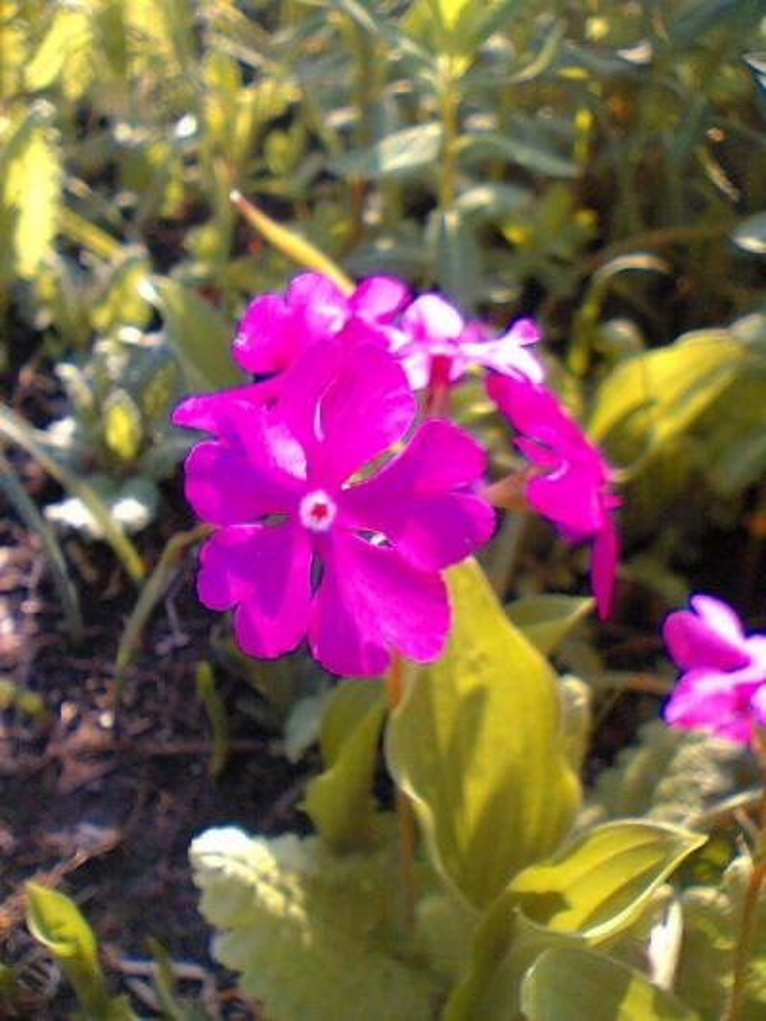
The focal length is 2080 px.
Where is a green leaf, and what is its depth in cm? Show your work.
Location: (483, 749)
Opposite edges: (472, 562), (491, 899)
Apparent size = √((491 - 472)² + (899 - 562)²) = 338 px
Actual size ≈ 4.1 cm
Distance from the camera = focal length × actual size / apparent size = 2080 × 4.1 / 338 = 25.2 cm
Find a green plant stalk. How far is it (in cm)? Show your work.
Location: (403, 803)
Opposite edges: (393, 652), (410, 928)
Apparent size = √((410 - 393)² + (928 - 652)²) = 277 px
Actual size ≈ 3.3 cm
Distance from the camera = focal length × actual size / apparent size = 2080 × 3.3 / 277 = 24.8 cm
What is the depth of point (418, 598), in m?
0.207
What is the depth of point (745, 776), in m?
0.279
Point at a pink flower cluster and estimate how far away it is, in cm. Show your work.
Location: (336, 477)
Opposite edges: (198, 581), (542, 370)
Apparent size = √((542 - 198)² + (581 - 370)²) = 404 px
Actual size ≈ 4.1 cm
Distance from the camera = focal length × actual size / apparent size = 2080 × 4.1 / 404 = 21.1 cm
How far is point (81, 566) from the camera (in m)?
0.322
